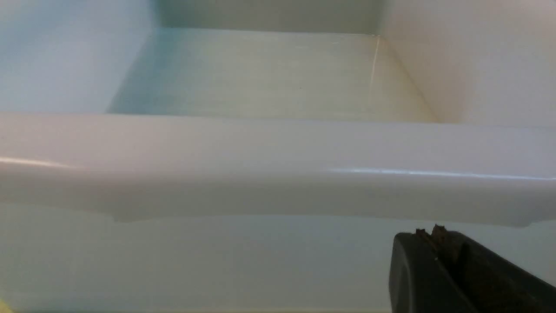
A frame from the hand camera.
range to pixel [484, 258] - 9.9 cm
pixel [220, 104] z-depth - 41.1 cm
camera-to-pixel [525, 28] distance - 28.5 cm
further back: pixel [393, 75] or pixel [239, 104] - Pixel [393, 75]
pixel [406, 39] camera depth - 49.1 cm
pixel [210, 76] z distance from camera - 45.6 cm
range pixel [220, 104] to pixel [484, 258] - 34.2 cm
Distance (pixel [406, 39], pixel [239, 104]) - 23.2 cm
